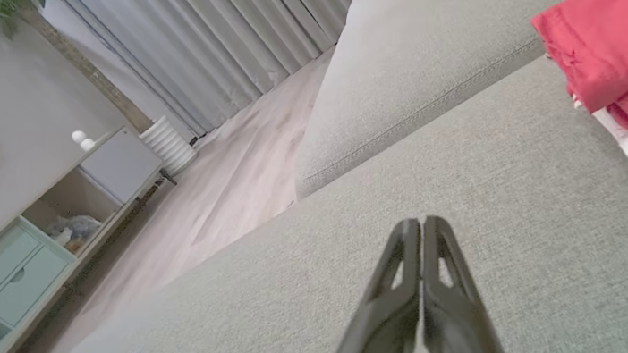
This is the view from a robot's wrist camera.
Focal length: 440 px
1. How far back from the lens is the surface at [73, 269], in m? Round it.
Approx. 2.3 m.
2. How far back from the lens is the surface at [223, 277], in m? Round it.
Approx. 0.4 m.
3. How far back from the lens is the surface at [297, 76], in m? Round it.
Approx. 3.6 m.
4. How far back from the lens is the surface at [38, 340], in m? Round it.
Approx. 2.4 m.
5. How far back from the lens is the surface at [321, 128], in m? Round it.
Approx. 0.7 m.
6. How far back from the lens is the surface at [322, 36], in m? Round it.
Approx. 3.7 m.
